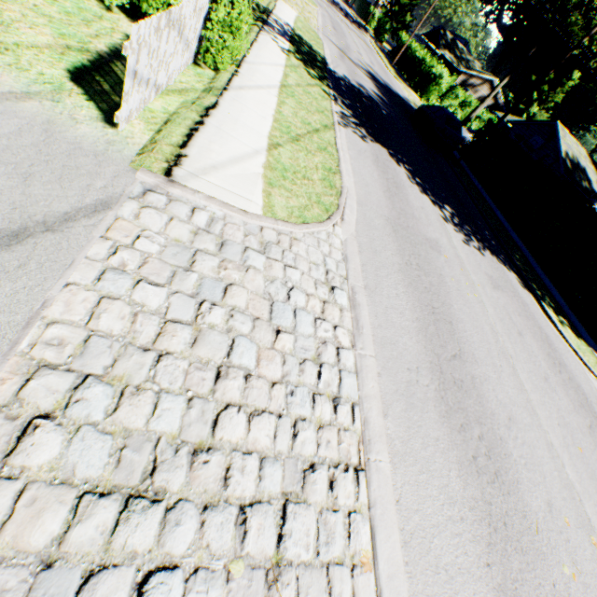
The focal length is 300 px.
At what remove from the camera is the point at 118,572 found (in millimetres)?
1818

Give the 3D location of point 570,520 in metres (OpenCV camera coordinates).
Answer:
(4.16, 3.39, 4.57)

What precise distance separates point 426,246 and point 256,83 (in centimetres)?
617

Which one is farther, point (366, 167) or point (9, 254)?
point (366, 167)

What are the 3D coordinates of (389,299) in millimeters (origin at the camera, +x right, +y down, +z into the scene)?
(1633, 25, 5359)

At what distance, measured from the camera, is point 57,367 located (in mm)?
2252

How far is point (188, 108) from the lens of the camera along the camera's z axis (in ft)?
17.2

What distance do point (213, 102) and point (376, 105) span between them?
13125 millimetres

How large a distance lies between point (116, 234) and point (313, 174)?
14.6ft

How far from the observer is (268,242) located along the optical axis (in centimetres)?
438

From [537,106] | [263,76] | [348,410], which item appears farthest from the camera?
[537,106]

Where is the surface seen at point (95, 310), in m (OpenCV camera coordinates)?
(-1.79, 0.10, 2.63)

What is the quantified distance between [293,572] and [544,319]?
11453 mm

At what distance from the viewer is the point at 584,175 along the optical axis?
26984 mm

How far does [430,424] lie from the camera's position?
4.07m

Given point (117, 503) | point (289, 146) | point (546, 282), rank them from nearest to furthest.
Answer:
point (117, 503)
point (289, 146)
point (546, 282)

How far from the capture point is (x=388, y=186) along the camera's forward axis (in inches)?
360

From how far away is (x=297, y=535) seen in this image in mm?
2432

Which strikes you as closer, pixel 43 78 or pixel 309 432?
pixel 309 432

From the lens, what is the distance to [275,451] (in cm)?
272

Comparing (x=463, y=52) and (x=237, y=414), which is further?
(x=463, y=52)

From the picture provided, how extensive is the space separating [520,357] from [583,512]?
10.1ft

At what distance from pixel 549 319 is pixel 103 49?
1394cm
